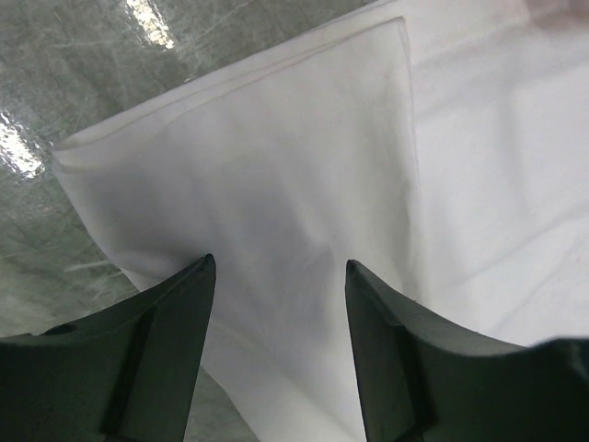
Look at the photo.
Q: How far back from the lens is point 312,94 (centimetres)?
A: 14.4cm from the camera.
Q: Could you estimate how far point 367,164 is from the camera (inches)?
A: The camera is 6.5in from point 367,164.
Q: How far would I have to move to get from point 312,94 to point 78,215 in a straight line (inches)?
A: 3.9in or so.
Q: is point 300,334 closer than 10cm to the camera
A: No.
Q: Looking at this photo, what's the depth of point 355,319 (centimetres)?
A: Looks like 12.6cm.
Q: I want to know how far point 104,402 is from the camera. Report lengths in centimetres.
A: The depth is 6.6cm.
